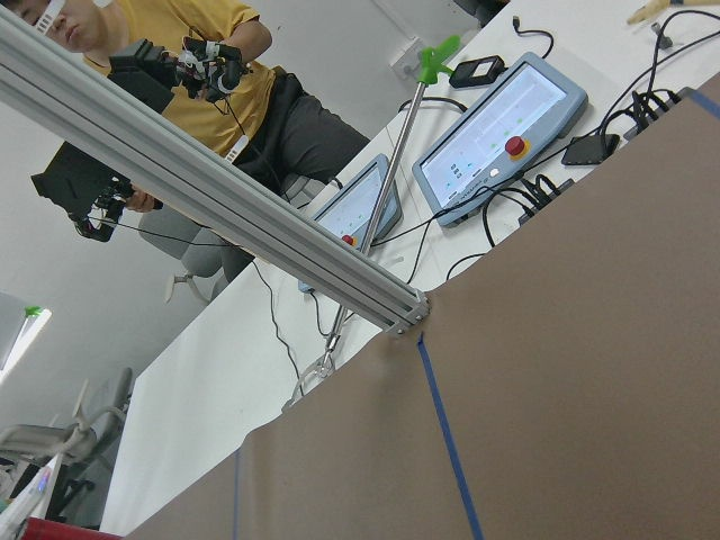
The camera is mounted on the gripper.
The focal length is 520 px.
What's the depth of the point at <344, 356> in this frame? roughly 93.9 cm
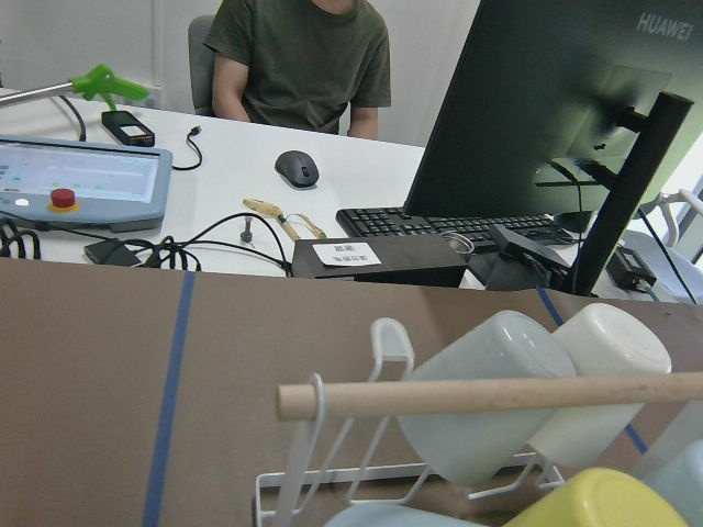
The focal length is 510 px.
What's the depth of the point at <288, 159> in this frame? roughly 94.6 cm
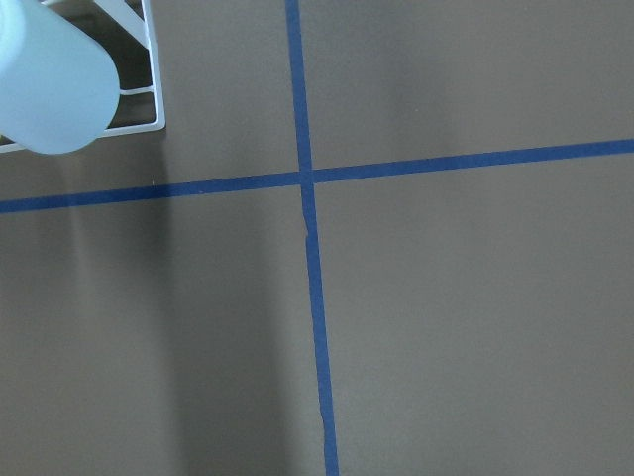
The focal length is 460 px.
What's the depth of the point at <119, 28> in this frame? roughly 34.5 cm
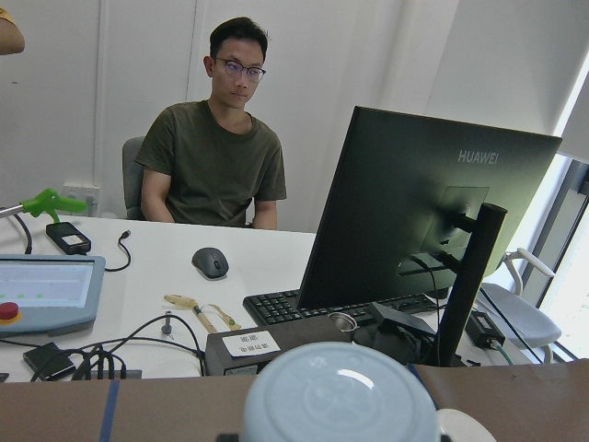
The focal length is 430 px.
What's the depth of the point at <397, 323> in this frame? roughly 81.4 cm
